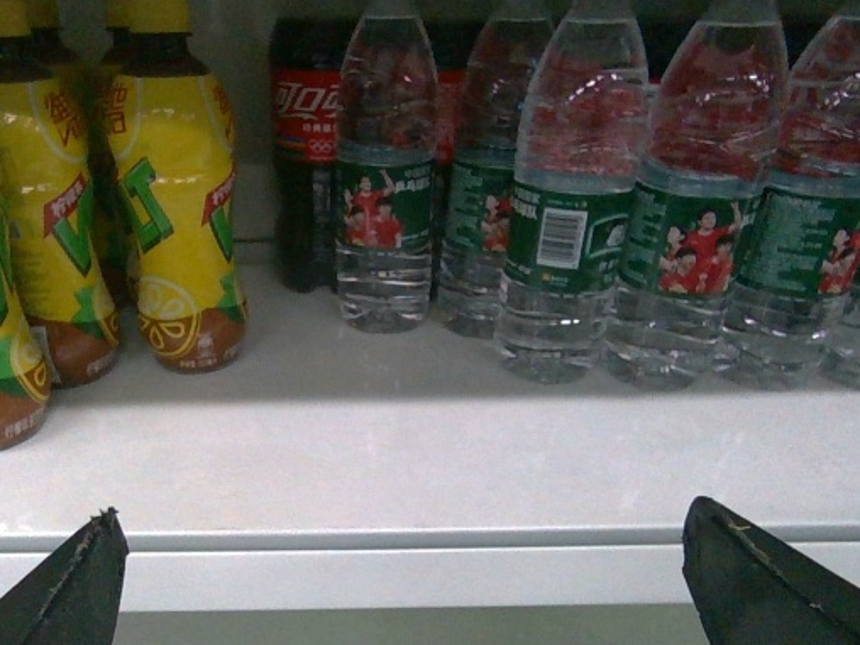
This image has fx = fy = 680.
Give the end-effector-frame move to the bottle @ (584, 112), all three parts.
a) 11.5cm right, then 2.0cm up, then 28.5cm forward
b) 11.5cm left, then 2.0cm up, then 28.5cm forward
a
